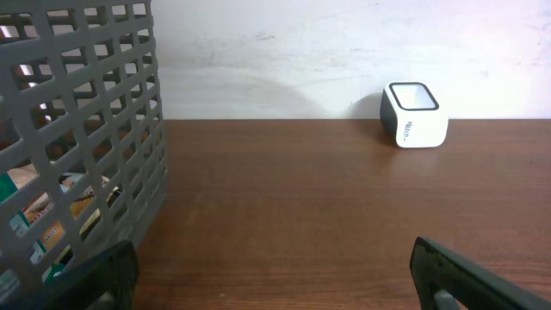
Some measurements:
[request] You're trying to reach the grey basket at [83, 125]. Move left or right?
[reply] left
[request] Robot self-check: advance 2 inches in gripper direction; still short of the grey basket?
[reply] yes
